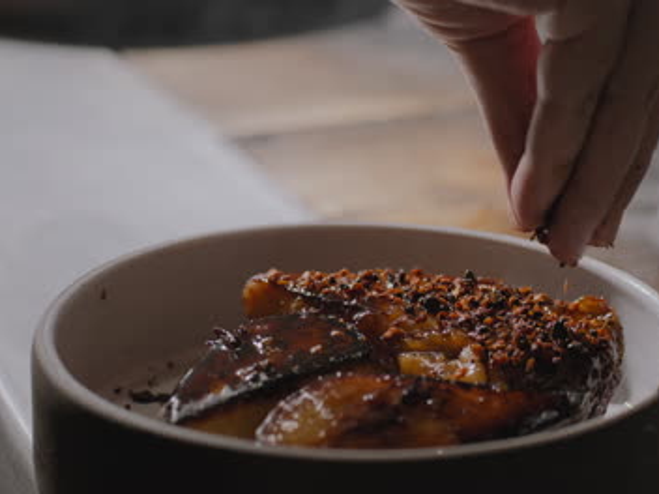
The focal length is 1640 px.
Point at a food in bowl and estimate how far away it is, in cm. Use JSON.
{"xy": [399, 360], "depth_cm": 41.8}
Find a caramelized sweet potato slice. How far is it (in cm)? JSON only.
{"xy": [403, 412], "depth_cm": 37.9}
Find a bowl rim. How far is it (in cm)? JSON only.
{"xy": [285, 451], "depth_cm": 35.1}
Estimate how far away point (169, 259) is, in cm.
47.2
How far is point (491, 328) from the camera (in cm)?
42.8
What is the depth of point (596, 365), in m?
0.415
